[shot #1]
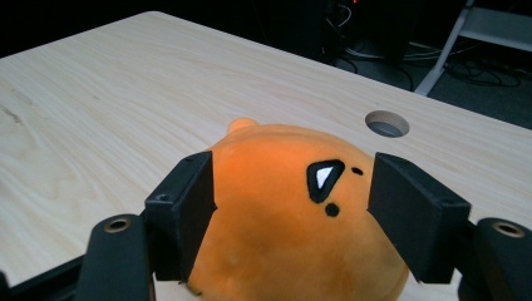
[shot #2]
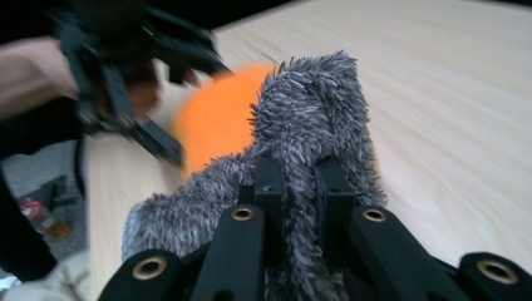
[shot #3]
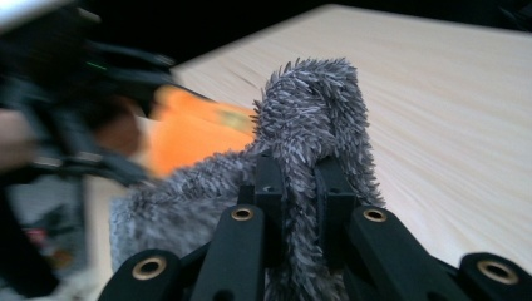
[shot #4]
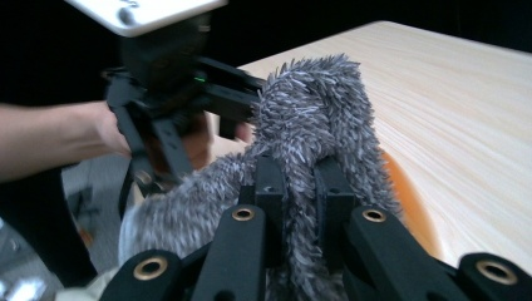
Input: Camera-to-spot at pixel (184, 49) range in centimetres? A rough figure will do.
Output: Around 17 centimeters.
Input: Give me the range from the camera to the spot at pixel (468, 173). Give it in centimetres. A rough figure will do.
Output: Around 26 centimeters.
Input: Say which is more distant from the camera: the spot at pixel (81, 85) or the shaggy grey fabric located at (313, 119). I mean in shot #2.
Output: The spot at pixel (81, 85).
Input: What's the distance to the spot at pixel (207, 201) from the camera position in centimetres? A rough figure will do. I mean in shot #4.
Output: Around 9 centimeters.
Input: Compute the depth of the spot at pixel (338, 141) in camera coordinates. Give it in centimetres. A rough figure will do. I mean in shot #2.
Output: Around 9 centimeters.
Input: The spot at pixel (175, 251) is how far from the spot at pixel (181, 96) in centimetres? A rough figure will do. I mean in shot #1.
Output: Around 32 centimeters.
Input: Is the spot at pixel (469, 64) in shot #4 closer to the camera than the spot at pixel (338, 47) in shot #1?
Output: Yes.
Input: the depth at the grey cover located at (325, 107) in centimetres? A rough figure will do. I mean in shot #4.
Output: Around 10 centimeters.
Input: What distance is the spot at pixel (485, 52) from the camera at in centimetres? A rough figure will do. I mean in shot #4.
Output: Around 44 centimeters.
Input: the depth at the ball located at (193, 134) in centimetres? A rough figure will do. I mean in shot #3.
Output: Around 14 centimeters.
